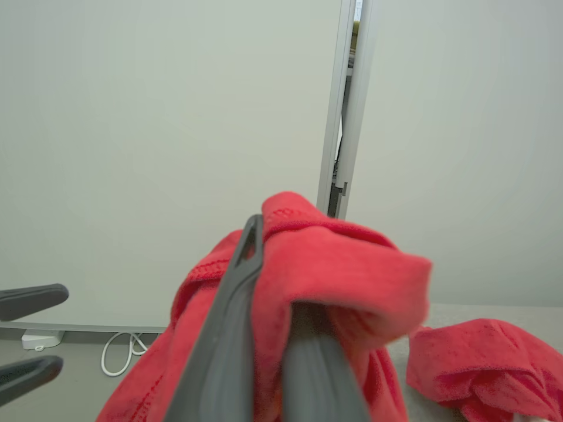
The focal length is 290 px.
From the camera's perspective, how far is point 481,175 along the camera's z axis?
702mm

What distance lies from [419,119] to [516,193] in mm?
329

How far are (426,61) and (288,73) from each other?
11.70 inches

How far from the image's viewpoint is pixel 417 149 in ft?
2.21

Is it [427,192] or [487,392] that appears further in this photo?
[427,192]

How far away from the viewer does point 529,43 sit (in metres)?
0.61

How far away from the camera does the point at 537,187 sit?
2.359 feet

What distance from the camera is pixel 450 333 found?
26.9cm

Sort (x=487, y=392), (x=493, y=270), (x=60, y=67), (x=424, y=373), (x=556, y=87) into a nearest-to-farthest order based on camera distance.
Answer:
(x=487, y=392)
(x=424, y=373)
(x=60, y=67)
(x=556, y=87)
(x=493, y=270)

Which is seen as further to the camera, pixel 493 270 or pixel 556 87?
pixel 493 270

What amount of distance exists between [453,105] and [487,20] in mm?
177

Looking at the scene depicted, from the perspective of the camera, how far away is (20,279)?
67.9cm

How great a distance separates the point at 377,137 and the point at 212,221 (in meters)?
0.43

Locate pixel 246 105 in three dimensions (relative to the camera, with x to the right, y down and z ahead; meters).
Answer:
(-0.076, -0.227, 0.613)

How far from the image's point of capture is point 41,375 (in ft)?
0.35

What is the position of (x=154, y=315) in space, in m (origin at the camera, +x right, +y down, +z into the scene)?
(-0.342, 0.282, 0.753)

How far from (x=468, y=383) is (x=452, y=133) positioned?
581 mm

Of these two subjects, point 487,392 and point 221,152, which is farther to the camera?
point 221,152

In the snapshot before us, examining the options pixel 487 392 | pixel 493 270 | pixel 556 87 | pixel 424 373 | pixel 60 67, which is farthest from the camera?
pixel 493 270

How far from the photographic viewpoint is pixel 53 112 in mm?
573

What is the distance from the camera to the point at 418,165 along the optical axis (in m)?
0.69

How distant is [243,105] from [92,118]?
32.3 centimetres

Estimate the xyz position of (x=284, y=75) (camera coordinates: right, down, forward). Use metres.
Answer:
(0.005, -0.286, 0.602)
